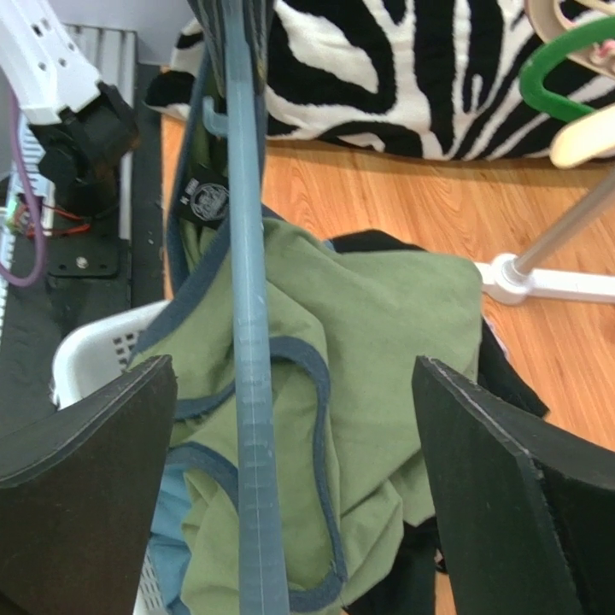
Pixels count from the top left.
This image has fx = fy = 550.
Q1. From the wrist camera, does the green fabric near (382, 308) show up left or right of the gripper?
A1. Right

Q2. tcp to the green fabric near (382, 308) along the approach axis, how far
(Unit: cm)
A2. ~14.8 centimeters

